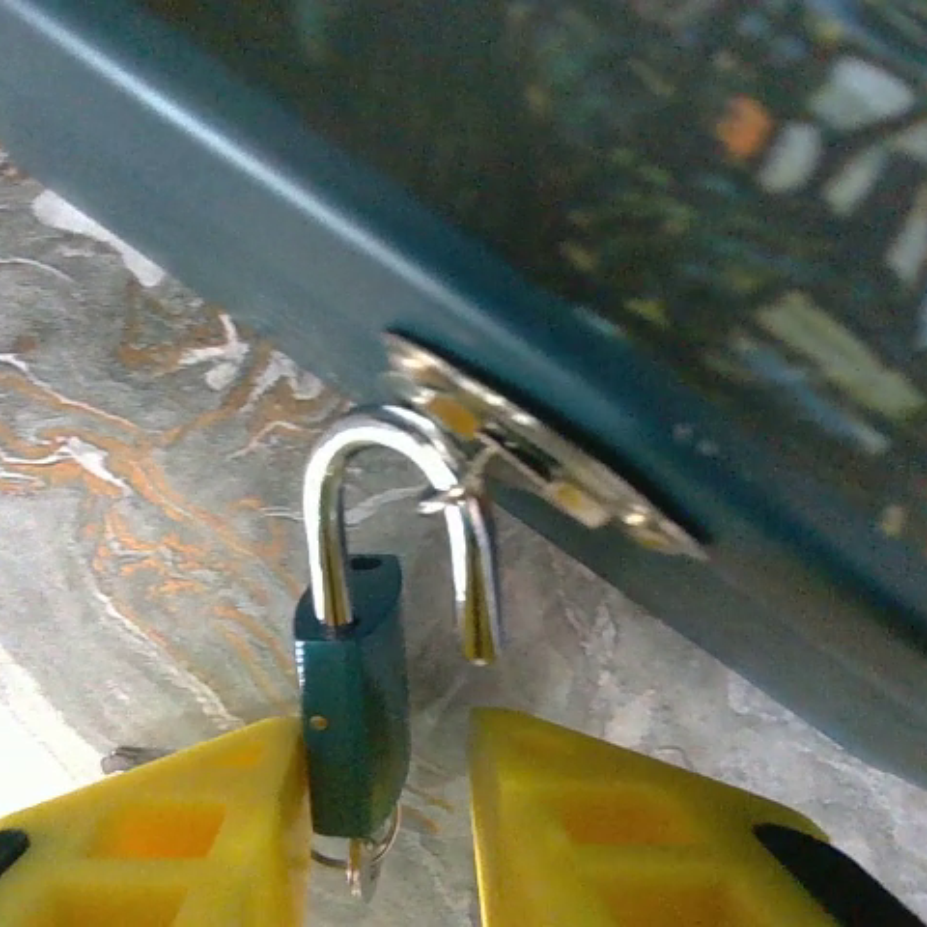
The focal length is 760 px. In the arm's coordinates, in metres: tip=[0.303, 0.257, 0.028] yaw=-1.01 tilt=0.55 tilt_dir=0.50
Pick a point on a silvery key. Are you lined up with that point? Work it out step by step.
Silvery key: at (356, 858)
Going straight down, the gripper lands at: (391, 749)
Gap right in the picture ~ -0.004 m
Gap up in the picture ~ -0.013 m
Picture right, in the arm's axes = (cos(yaw), sin(yaw)) = (cos(-1.01), sin(-1.01)) = (0.532, -0.847)
Picture up, in the arm's axes = (-sin(yaw), cos(yaw)) = (0.847, 0.532)
Move = gap right * picture right + gap up * picture up = -0.004 * (0.532, -0.847) + (-0.013) * (0.847, 0.532) = (-0.013, -0.004) m
Target = tip + move = (0.303, 0.257) + (-0.013, -0.004) = (0.290, 0.253) m
Distance to move = sqrt((-0.013)**2 + (-0.004)**2) = 0.014 m
Lined up (within 0.02 m)? 0.014 < 0.02, so yes
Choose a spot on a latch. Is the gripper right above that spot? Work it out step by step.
Latch: at (533, 466)
Going straight down, the gripper lands at: (391, 749)
Gap right in the picture ~ 0.010 m
Gap up in the picture ~ 0.031 m
Picture right, in the arm's axes = (cos(yaw), sin(yaw)) = (cos(-1.01), sin(-1.01)) = (0.532, -0.847)
Picture up, in the arm's axes = (-sin(yaw), cos(yaw)) = (0.847, 0.532)
Move = gap right * picture right + gap up * picture up = 0.010 * (0.532, -0.847) + 0.031 * (0.847, 0.532) = (0.032, 0.008) m
Target = tip + move = (0.303, 0.257) + (0.032, 0.008) = (0.335, 0.265) m
Distance to move = sqrt(0.032**2 + 0.008**2) = 0.033 m
Lined up (within 0.02 m)? 0.033 >= 0.02, so no
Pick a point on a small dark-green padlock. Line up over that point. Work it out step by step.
Small dark-green padlock: at (352, 696)
Going straight down, the gripper lands at: (391, 749)
Gap right in the picture ~ -0.005 m
Gap up in the picture ~ 0.009 m
Picture right, in the arm's axes = (cos(yaw), sin(yaw)) = (cos(-1.01), sin(-1.01)) = (0.532, -0.847)
Picture up, in the arm's axes = (-sin(yaw), cos(yaw)) = (0.847, 0.532)
Move = gap right * picture right + gap up * picture up = -0.005 * (0.532, -0.847) + 0.009 * (0.847, 0.532) = (0.005, 0.009) m
Target = tip + move = (0.303, 0.257) + (0.005, 0.009) = (0.308, 0.266) m
Distance to move = sqrt(0.005**2 + 0.009**2) = 0.010 m
Lined up already (within 0.02 m)? 0.010 < 0.02, so yes
